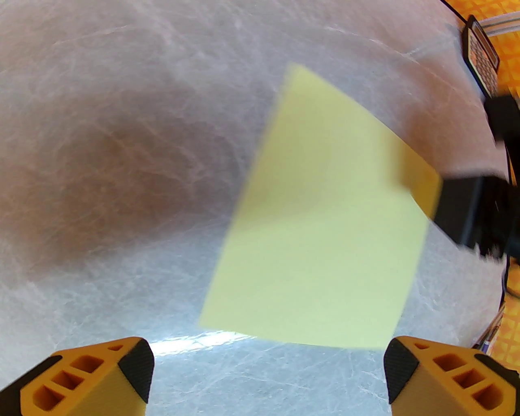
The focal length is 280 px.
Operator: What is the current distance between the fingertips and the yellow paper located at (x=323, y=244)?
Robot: about 118 mm
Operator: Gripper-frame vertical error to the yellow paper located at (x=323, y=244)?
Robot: 24 mm down
